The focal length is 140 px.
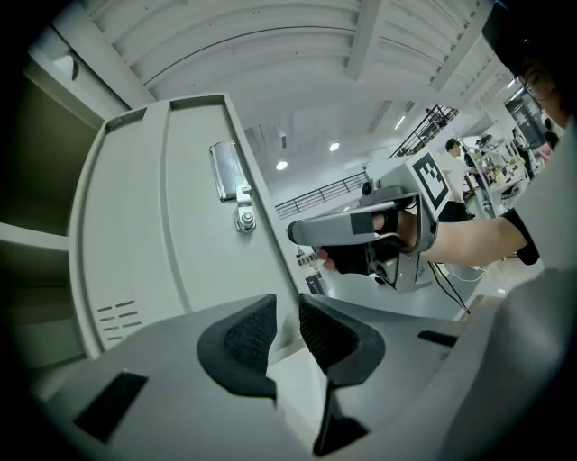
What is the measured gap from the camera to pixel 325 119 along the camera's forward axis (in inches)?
182.60

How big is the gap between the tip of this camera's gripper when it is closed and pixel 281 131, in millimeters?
4873

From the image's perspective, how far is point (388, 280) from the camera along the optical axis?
122 mm

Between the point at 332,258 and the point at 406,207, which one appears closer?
the point at 406,207

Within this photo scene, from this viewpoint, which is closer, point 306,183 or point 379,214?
point 379,214

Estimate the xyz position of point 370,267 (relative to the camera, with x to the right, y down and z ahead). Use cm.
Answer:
(10.1, 5.2, 15.0)

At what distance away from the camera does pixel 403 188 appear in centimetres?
11.1

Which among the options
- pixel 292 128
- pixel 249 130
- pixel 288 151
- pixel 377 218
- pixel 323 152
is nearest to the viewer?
pixel 377 218

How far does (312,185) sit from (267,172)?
2348 millimetres

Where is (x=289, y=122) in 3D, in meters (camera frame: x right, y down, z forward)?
(0.075, -3.736, 4.276)

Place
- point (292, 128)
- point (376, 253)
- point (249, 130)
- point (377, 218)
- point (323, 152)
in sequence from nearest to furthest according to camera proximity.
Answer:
point (377, 218)
point (376, 253)
point (249, 130)
point (292, 128)
point (323, 152)

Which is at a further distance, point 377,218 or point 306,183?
point 306,183

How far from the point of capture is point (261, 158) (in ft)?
16.834

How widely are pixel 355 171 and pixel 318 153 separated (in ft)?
7.494

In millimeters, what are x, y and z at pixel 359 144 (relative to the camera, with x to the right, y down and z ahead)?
(4013, -4582, 6526)

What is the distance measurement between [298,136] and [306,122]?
0.650 meters

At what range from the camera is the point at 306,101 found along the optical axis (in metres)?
0.998

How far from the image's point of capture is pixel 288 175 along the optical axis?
691.6cm

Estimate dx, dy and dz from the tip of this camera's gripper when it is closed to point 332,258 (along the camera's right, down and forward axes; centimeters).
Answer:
(4.4, -1.4, 4.5)

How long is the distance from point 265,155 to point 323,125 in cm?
276.6

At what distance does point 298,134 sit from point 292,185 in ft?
8.259

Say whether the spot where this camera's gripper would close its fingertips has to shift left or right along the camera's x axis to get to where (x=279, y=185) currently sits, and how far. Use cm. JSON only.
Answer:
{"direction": "left", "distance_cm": 45.7}

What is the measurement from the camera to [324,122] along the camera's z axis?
4.740 metres

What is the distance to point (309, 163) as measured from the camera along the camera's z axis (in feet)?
22.230

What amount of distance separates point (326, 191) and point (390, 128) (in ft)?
18.396

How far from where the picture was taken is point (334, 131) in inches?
213.79
